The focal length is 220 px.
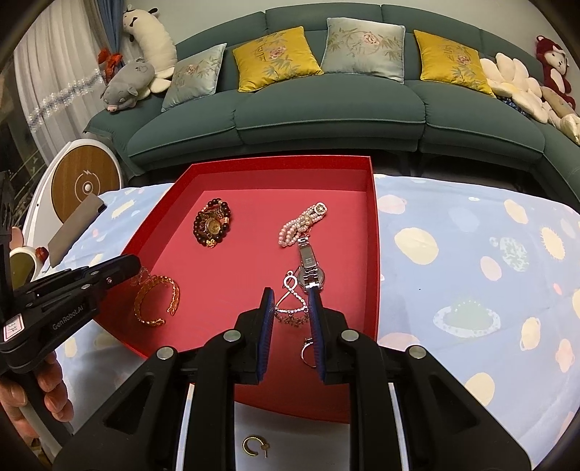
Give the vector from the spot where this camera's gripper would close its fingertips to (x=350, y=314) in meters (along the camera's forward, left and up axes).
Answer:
(0.035, -0.047, -0.026)

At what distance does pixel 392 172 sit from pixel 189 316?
987 mm

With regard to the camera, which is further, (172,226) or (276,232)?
(172,226)

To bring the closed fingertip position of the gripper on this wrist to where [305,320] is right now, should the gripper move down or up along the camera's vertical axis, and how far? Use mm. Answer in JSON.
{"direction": "down", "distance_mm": 32}

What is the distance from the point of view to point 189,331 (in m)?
0.17

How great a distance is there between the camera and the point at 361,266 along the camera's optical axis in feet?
0.63

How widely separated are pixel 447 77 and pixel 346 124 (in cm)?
67.4

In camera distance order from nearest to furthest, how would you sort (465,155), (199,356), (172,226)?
(199,356) → (172,226) → (465,155)

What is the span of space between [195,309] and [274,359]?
0.295 feet

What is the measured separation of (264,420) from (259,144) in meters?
0.87

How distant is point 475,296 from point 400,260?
0.09m

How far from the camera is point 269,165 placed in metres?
0.26

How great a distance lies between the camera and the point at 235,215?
0.880 ft

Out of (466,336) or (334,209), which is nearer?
(466,336)

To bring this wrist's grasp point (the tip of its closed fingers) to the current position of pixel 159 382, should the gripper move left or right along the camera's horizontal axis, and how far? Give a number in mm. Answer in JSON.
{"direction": "left", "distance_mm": 43}

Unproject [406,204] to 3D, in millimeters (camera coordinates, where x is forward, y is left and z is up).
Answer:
(235, -136, 36)

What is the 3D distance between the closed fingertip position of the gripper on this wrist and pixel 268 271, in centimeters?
8.0

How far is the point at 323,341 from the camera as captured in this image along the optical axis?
0.08 metres

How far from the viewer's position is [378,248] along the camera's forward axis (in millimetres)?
145

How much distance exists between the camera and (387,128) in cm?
65.2

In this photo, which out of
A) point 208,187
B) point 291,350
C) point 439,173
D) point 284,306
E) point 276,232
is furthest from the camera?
point 439,173

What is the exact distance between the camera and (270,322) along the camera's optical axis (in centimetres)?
9.8

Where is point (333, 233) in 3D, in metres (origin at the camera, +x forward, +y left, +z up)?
(0.224, -0.044, 0.002)

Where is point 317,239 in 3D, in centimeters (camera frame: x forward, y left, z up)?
(22.3, -2.7, -0.5)

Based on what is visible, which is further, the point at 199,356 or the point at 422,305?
the point at 422,305

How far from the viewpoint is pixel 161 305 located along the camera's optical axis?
0.638 feet

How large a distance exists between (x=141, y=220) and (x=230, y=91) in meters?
0.97
